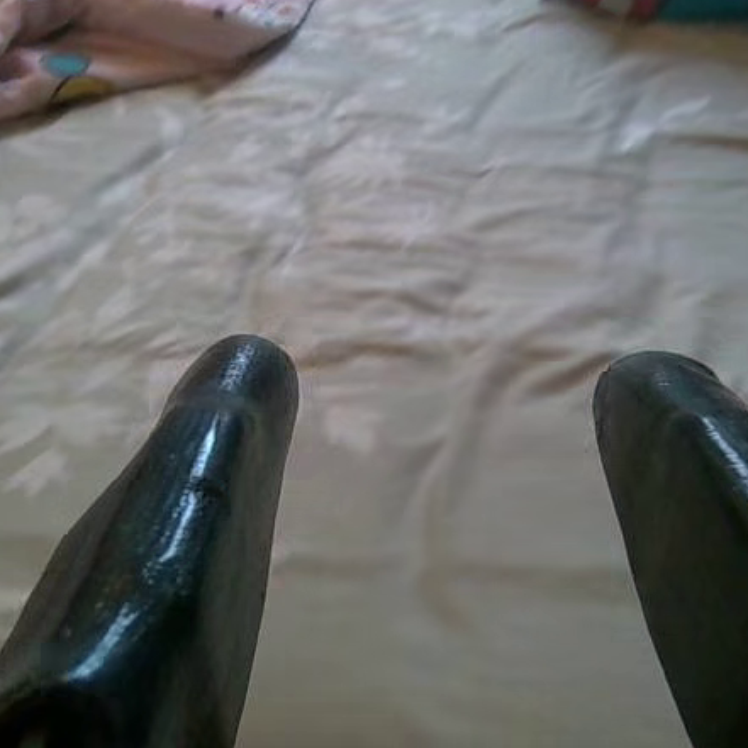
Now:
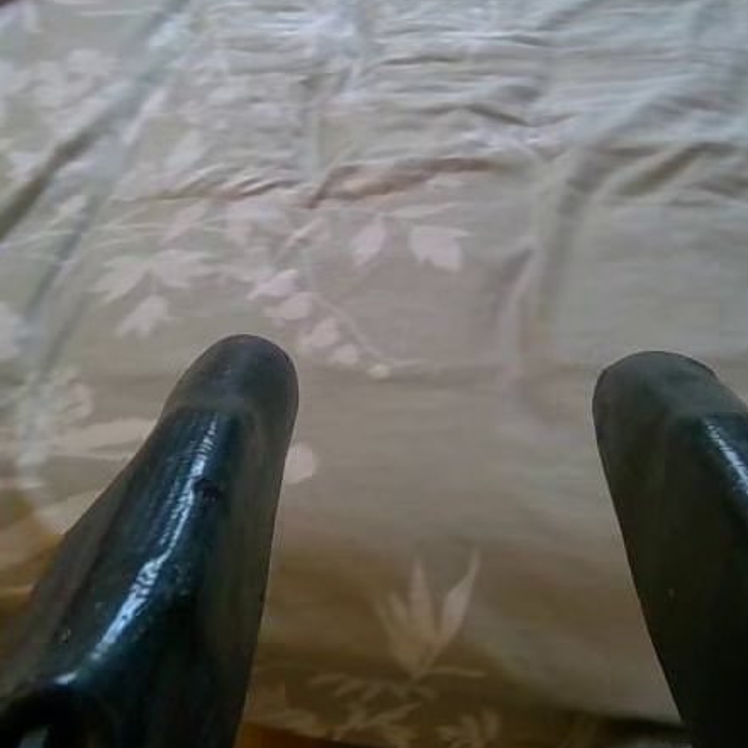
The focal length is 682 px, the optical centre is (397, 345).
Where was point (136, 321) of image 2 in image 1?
[28, 476]
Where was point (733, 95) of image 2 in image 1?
[638, 310]
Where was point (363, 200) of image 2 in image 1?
hidden
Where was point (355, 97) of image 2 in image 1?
[291, 272]
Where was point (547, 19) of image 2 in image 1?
[476, 223]
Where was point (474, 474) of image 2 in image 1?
[362, 677]
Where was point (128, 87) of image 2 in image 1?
[71, 236]
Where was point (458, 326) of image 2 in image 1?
[363, 512]
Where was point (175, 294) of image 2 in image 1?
[76, 451]
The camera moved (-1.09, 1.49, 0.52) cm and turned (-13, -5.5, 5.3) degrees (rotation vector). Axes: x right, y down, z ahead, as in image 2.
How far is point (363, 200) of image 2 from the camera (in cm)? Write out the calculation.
Match in image 1: hidden, so can't triangulate
Estimated depth ≈ 41.8 cm
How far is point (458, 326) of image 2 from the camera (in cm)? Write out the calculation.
Match in image 1: (363, 512)
Lens distortion: small
With the camera's turn undone = (363, 512) rotated by (13, 5.5, -5.3) degrees = (437, 354)
Parallax in y = 354 − 326 = 28 px
Pixels from centre = 354 − 345 = 9 px
Depth = (focal length × move down − pixels from centre × move ahead) ÷ parallax = (682 × 1.49 − 9 × 0.52) ÷ 28 = (1016.18 − 4.68) ÷ 28 = 1011.5 ÷ 28 = 36.1 cm
